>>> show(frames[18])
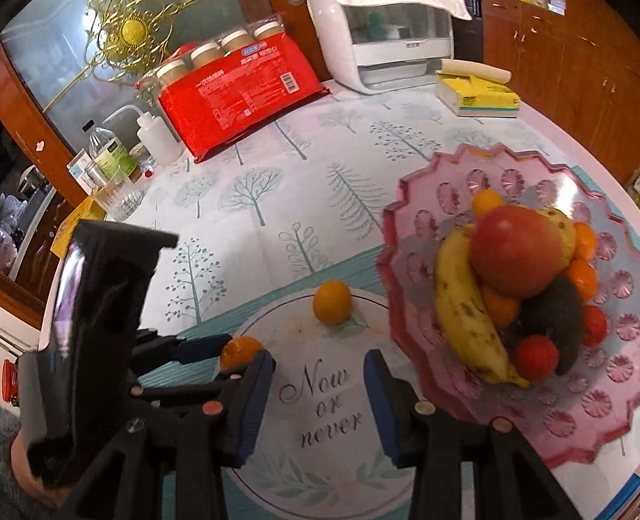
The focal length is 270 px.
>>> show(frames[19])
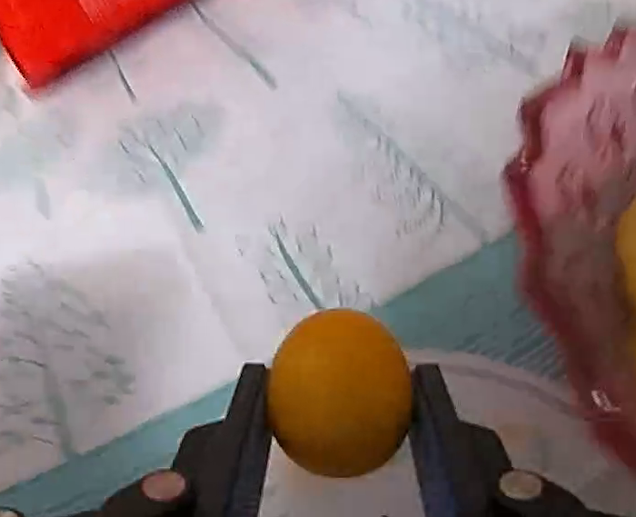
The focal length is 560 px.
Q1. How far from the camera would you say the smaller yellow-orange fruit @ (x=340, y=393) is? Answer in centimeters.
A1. 10.1 cm

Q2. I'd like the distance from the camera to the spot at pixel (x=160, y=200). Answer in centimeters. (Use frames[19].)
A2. 29.9 cm

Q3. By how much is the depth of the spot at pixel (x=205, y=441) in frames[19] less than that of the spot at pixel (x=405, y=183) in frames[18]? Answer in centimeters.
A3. 10.3 cm

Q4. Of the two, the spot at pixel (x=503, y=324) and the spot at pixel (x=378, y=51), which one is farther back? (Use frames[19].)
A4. The spot at pixel (x=378, y=51)

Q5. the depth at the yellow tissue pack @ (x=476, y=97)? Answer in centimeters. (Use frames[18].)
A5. 32.9 cm

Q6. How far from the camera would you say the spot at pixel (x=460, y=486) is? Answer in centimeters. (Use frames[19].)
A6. 8.0 cm

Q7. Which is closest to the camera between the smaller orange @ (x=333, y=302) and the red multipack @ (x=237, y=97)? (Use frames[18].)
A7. The smaller orange

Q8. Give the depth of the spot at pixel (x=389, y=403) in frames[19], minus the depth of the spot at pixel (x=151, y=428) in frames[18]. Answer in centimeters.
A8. 4.5 cm

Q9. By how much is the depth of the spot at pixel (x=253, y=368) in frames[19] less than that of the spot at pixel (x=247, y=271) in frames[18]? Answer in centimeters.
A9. 15.5 cm

